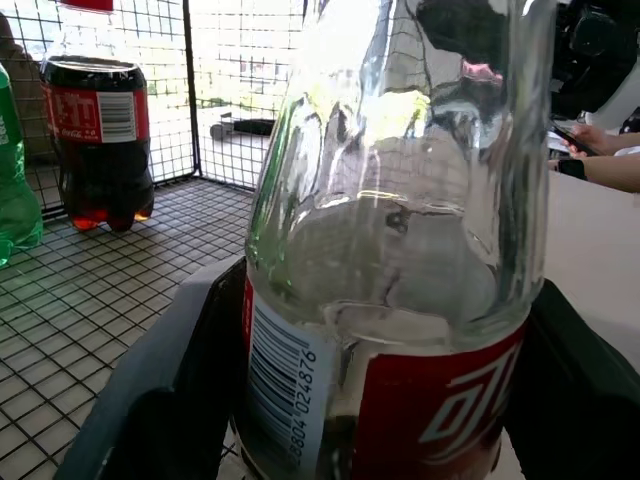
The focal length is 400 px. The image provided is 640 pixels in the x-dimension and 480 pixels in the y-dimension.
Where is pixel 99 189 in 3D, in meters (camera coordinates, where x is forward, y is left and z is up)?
(0.278, 0.155, 0.035)

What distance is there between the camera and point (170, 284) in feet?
0.817

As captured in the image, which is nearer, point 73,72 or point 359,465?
point 359,465

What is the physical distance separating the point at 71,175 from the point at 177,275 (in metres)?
0.104

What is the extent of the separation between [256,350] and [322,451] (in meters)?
0.019

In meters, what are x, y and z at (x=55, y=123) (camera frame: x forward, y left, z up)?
(0.258, 0.173, 0.076)

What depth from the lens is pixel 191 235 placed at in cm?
31.5

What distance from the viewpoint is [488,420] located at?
0.211 feet

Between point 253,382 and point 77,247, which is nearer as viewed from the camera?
point 253,382

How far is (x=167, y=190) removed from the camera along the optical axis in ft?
1.318

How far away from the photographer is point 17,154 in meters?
0.232

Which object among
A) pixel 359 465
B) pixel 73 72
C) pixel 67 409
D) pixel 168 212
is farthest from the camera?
pixel 168 212

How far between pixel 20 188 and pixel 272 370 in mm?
255

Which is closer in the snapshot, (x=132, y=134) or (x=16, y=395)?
(x=16, y=395)

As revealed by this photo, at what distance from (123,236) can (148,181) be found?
0.048 m

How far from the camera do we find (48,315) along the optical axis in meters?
0.209

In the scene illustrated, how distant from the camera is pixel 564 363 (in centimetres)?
6.1

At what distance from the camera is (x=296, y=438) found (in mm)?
62

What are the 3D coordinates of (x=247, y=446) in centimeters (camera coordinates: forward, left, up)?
(7.0, 1.3, -3.7)

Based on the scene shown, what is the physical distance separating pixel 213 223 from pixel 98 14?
164mm

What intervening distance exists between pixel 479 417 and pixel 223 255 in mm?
247

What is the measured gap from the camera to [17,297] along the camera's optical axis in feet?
0.721

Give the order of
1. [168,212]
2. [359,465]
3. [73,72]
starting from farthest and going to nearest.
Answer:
[168,212], [73,72], [359,465]
